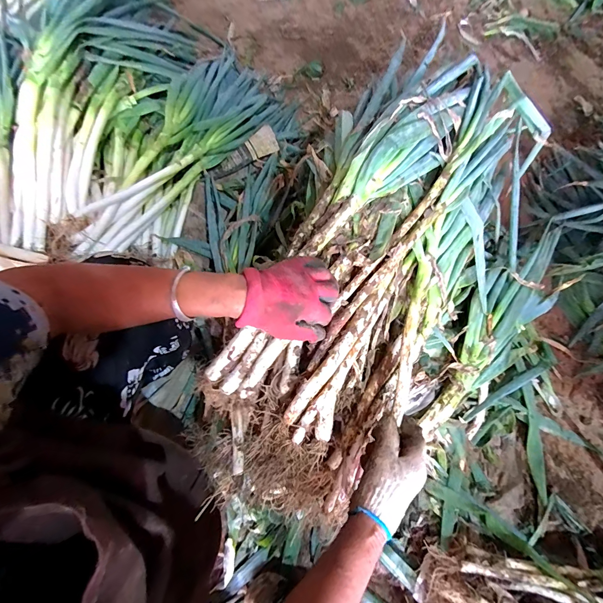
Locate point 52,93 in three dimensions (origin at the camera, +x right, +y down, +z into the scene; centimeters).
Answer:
(-55.3, -46.2, 69.3)

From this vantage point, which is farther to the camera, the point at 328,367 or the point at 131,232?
the point at 131,232

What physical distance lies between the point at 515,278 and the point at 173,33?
1159 mm

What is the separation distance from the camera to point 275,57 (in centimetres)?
130.1

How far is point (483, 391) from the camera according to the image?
667 millimetres

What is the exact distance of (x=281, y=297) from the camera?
0.36 m

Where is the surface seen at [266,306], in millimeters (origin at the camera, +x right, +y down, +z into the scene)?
(-39, 6, 352)

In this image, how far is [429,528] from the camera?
645mm

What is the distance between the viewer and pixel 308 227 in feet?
1.57

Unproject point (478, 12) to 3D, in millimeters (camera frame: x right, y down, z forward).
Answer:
(818, -1336, 1438)

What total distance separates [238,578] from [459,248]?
76.3cm

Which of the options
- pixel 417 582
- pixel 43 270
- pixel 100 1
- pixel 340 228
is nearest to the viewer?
pixel 43 270

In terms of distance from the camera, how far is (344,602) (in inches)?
11.93

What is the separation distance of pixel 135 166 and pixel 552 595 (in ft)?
3.92

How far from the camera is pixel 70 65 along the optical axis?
70.5 centimetres

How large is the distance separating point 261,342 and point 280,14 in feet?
6.04

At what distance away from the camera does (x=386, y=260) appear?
0.47 m

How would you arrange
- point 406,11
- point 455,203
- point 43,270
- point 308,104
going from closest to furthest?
point 43,270, point 455,203, point 308,104, point 406,11

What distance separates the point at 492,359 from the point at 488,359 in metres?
0.01

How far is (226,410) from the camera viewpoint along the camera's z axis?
0.43m

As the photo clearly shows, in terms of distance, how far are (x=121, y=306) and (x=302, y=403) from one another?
24.5cm

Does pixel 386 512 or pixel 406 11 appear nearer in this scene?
pixel 386 512

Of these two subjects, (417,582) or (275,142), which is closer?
(417,582)
